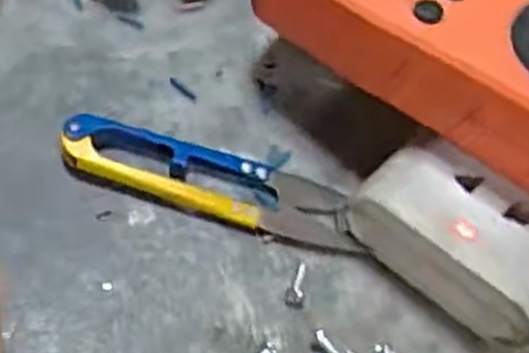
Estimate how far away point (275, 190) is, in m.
0.262
